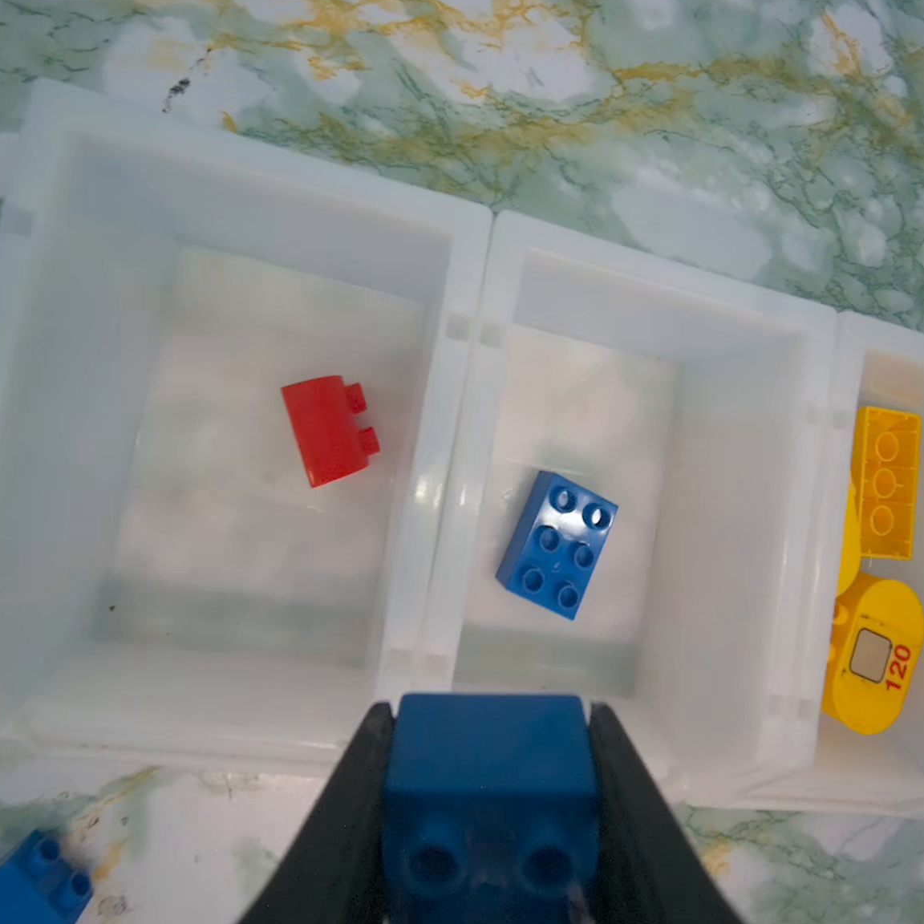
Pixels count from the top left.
With the camera turned upside down around its lens axis, which side of the red lego at (323, 406) would the blue lego at (564, 520) be on, left or right? Format: JSON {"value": "left"}
Seen from the camera, does reaching the red lego at (323, 406) from its right put the hand between the round yellow lego at (880, 616) and the red lego at (323, 406)? Format: JSON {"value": "yes"}
If this photo were rotated 180 degrees, which side would the round yellow lego at (880, 616) be on, right or left? Format: JSON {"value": "left"}
If you slide a card upward over the picture from the bottom, which of the round yellow lego at (880, 616) or the red lego at (323, 406) disappears sooner? Format: JSON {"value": "the round yellow lego"}
